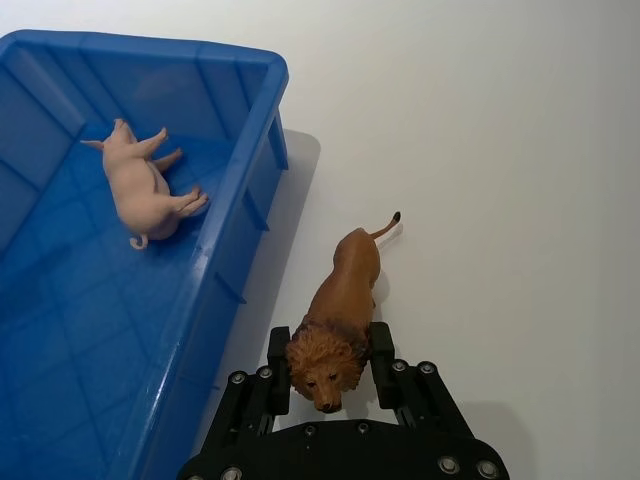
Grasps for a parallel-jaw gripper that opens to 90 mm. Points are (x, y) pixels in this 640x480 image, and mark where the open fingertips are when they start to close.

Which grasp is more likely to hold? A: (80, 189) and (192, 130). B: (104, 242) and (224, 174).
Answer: B

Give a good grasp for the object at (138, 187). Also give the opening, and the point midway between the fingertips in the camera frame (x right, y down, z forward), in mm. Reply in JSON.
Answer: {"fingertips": [[104, 218], [193, 168]], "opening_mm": 63, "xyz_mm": [-108, -30, 252]}

